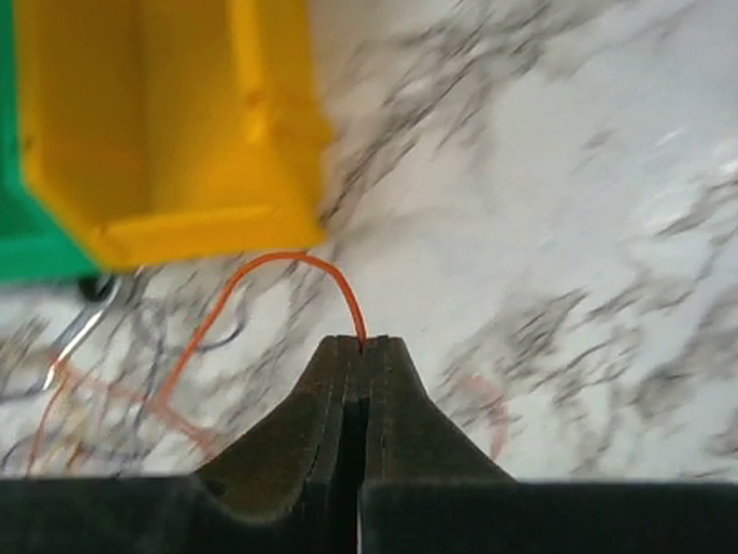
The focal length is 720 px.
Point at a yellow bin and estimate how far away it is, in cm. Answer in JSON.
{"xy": [175, 132], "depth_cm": 38.1}
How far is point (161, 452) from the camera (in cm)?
38.4
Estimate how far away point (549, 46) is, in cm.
32.6
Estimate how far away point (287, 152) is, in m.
0.303
